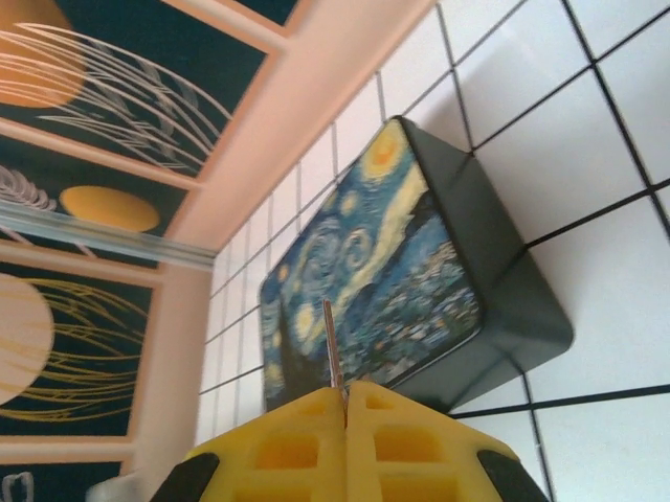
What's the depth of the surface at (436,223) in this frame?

The depth is 23.4 centimeters.

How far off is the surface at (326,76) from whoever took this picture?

The surface at (326,76) sits about 55.6 centimeters away.

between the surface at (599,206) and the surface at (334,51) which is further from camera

The surface at (334,51) is further away.

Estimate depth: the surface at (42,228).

Close to 83.0 centimeters.

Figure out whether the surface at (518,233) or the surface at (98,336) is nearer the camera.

Closer: the surface at (518,233)

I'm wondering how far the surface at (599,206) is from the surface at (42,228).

95.3 centimeters

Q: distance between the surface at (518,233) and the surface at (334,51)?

I'd say 36.4 centimeters.

